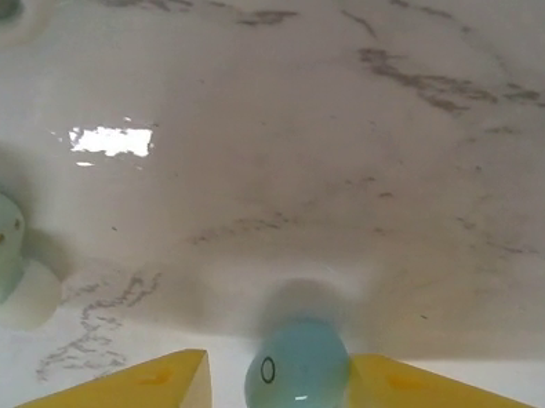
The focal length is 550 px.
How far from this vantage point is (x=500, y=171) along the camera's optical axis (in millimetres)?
76

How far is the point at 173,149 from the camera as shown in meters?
0.081

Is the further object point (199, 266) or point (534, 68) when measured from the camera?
point (199, 266)

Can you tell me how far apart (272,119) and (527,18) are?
0.035 meters

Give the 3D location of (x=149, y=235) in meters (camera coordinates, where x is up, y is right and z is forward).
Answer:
(-0.005, -0.020, 0.091)

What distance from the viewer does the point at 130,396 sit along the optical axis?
7.5 cm

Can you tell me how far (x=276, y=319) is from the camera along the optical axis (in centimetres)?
9.9

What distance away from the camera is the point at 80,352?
0.111 metres

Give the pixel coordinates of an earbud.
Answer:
(295,375)

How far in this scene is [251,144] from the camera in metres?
0.079

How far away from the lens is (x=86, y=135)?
8.2cm

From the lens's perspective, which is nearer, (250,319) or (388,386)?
(388,386)

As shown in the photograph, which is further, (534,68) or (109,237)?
(109,237)

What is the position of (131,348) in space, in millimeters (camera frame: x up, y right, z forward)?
(-28, -27, 108)

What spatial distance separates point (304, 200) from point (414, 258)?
20 millimetres

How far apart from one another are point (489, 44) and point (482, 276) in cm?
3.8

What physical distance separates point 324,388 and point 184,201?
0.130 ft

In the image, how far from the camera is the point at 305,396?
3.67 inches
